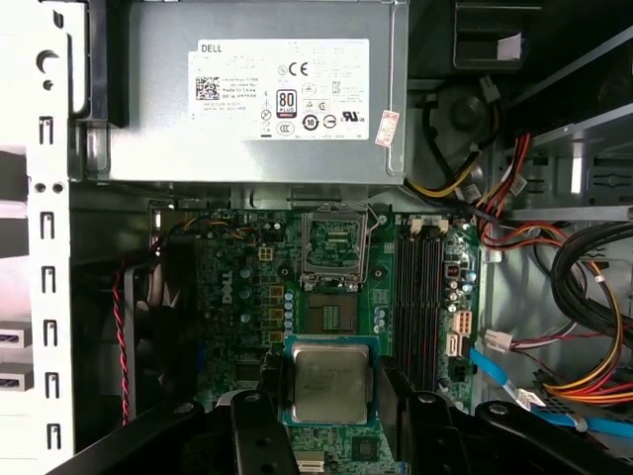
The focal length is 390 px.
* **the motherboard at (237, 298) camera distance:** 32 cm
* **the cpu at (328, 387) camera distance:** 16 cm
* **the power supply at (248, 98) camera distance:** 17 cm
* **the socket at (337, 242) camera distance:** 31 cm
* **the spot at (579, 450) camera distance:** 9 cm
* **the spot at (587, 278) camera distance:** 31 cm
